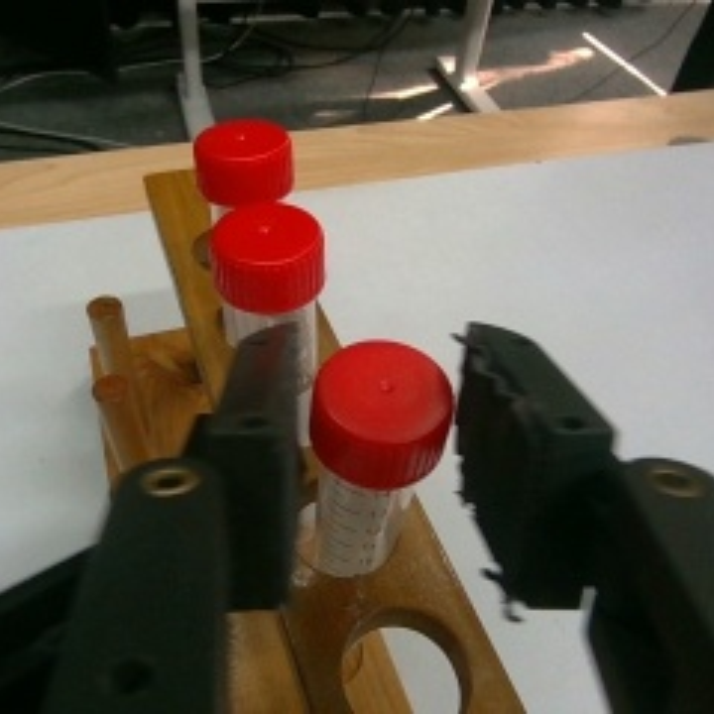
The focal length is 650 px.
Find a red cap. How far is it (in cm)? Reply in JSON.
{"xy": [379, 423], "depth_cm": 8.3}
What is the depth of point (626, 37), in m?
2.09
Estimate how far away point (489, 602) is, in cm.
20.7
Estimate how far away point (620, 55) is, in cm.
199.2
